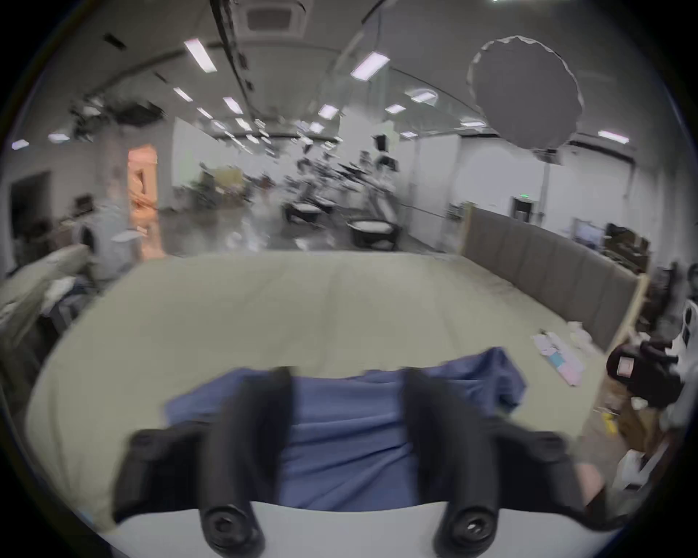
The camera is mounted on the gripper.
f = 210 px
(1) How far does pixel <261, 241> sit from pixel <261, 330>?
Options: 15.2 feet | 8.6 feet
Solution: 8.6 feet
(2) If I'm looking through this camera, how far away is pixel <261, 241>?
Options: 4.5 feet | 12.8 feet | 9.1 feet | 6.4 feet
Solution: 9.1 feet
(3) Which of these is closer to the viewer: pixel <392, 345> or pixel <299, 174>?
Options: pixel <392, 345> | pixel <299, 174>
Solution: pixel <392, 345>
(4) I want to know how far pixel <261, 330> is from the camera.
Options: 2.3 feet | 0.9 feet | 1.5 feet | 3.7 feet
Solution: 1.5 feet
(5) Depth to pixel <237, 217>, please.
Options: 14.1 feet | 21.2 feet | 32.0 feet | 48.3 feet
Solution: 14.1 feet
(6) How far does the camera sit from pixel <179, 271>?
Options: 2.1 feet | 3.9 feet
Solution: 2.1 feet
(7) Tell me the distance between the camera and pixel <421, 214>.
Options: 10.4 feet | 5.1 feet
Solution: 10.4 feet
